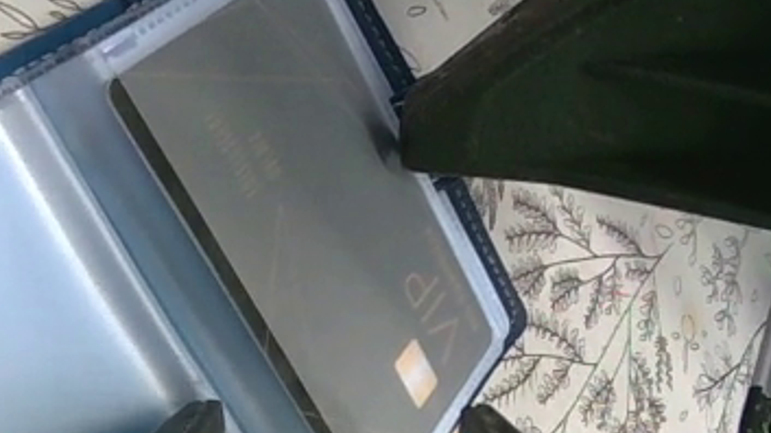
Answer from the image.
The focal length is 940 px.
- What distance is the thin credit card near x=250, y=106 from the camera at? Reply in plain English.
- 15.6 cm, roughly.
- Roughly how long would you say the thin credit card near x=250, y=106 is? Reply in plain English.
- That's around 8.3 cm.
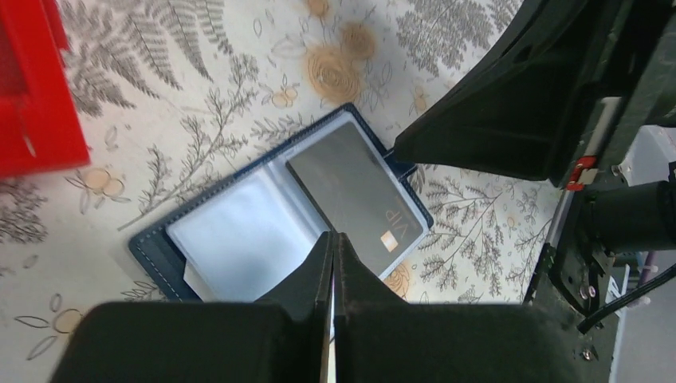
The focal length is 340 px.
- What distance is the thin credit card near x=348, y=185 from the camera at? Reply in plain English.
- 20.6 cm, roughly.
